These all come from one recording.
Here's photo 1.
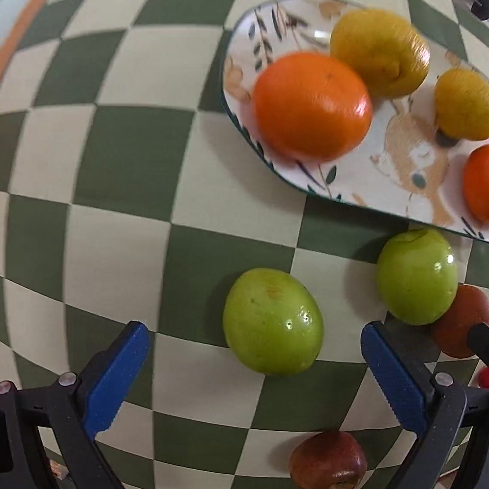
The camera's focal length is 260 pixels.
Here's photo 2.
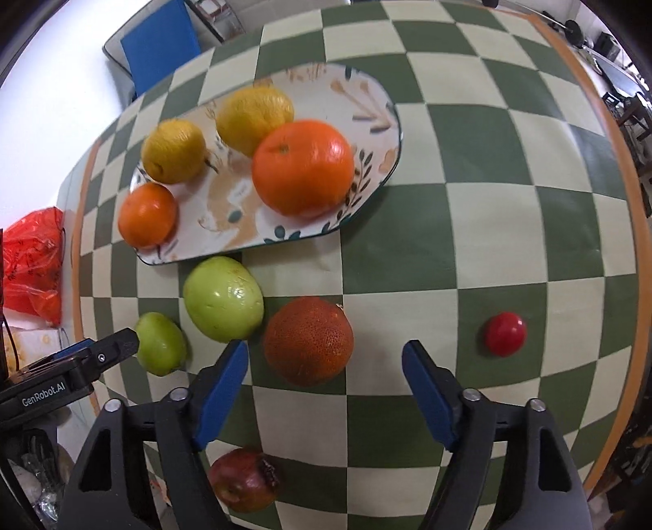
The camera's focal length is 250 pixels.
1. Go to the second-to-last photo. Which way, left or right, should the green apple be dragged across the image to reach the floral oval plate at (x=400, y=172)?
right
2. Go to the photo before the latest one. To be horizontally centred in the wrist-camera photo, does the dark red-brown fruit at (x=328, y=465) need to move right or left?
left
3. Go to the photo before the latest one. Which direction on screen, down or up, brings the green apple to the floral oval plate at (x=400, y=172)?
up
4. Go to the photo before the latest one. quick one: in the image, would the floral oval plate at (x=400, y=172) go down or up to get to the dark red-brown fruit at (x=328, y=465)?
down
